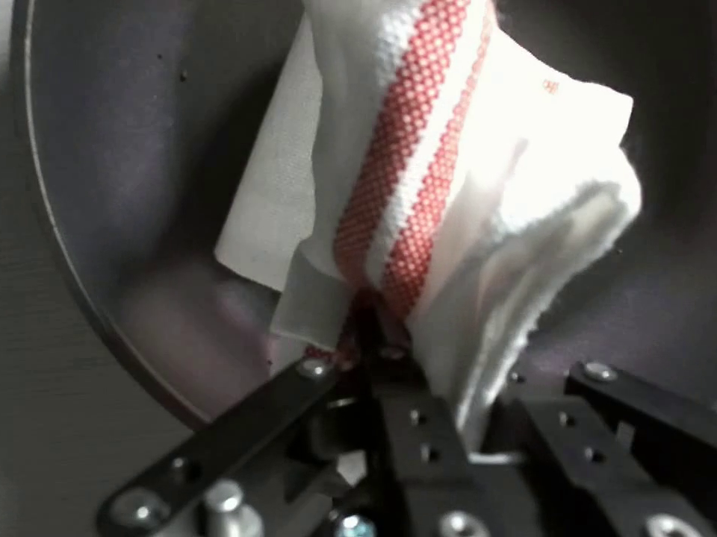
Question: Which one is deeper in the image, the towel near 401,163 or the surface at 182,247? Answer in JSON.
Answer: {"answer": "surface at 182,247"}

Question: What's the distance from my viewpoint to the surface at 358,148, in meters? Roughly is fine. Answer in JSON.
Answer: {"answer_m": 0.13}

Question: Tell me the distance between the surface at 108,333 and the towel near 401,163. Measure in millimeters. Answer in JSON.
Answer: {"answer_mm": 127}

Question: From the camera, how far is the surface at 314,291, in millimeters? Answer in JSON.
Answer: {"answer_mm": 152}

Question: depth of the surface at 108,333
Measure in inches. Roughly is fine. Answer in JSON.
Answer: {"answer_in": 7}

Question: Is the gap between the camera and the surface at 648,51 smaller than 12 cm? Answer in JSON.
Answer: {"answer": false}

